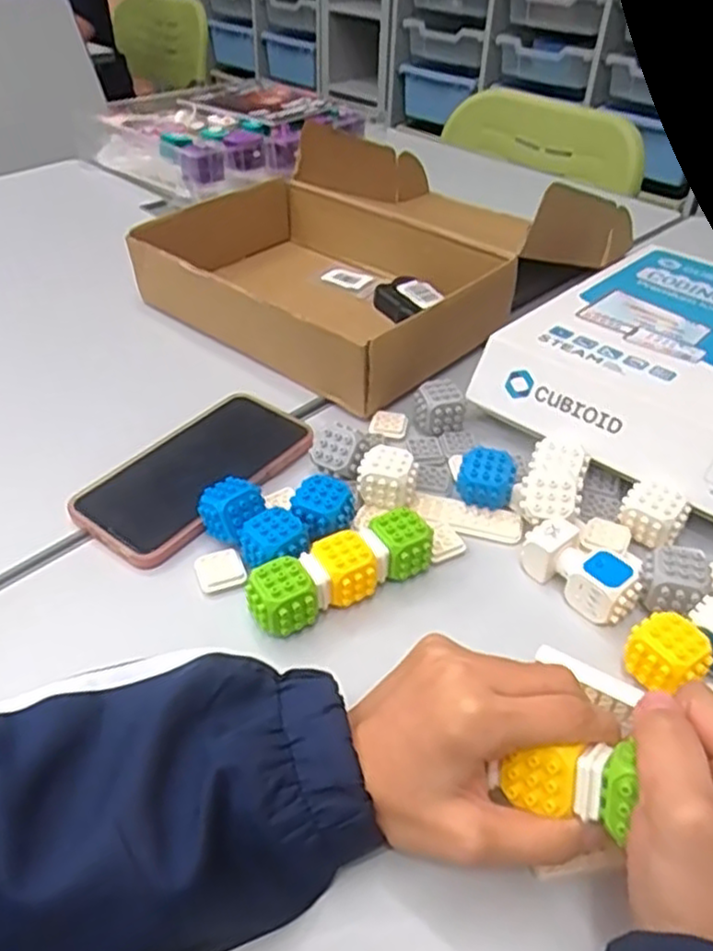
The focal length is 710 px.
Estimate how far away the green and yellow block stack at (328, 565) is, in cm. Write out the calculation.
Endpoints: (250, 614), (431, 527)
True size ≈ 11.9 cm
Size in pixels = √((431 − 250)² + (614 − 527)²) = 201 px
Distance from the camera = focal length × true size / size in pixels = 710 × 11.9 / 201 = 42.0 cm
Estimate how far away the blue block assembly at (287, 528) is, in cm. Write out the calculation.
Endpoints: (207, 532), (352, 493)
True size ≈ 9.3 cm
Size in pixels = √((352 − 207)² + (532 − 493)²) = 150 px
Distance from the camera = focal length × true size / size in pixels = 710 × 9.3 / 150 = 44.0 cm
